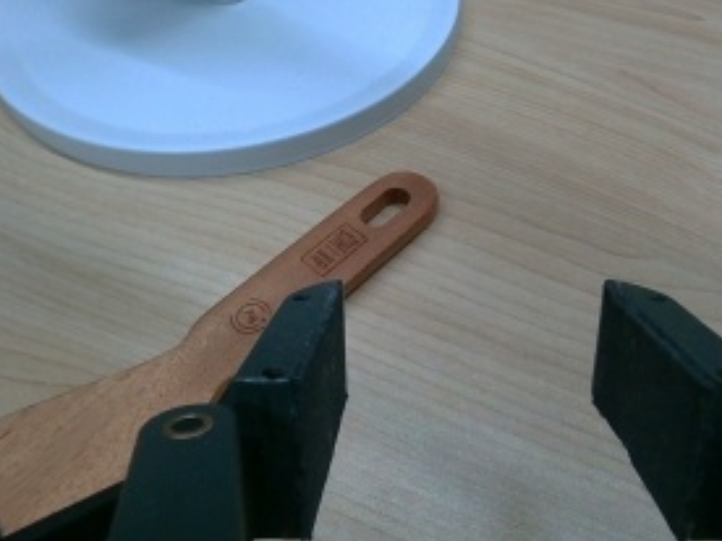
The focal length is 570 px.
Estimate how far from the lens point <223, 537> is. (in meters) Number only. 0.05
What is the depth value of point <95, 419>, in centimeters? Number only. 16
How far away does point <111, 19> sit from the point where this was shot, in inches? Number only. 10
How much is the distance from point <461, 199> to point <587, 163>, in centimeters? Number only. 5
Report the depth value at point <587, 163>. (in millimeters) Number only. 207
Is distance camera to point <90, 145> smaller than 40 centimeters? yes
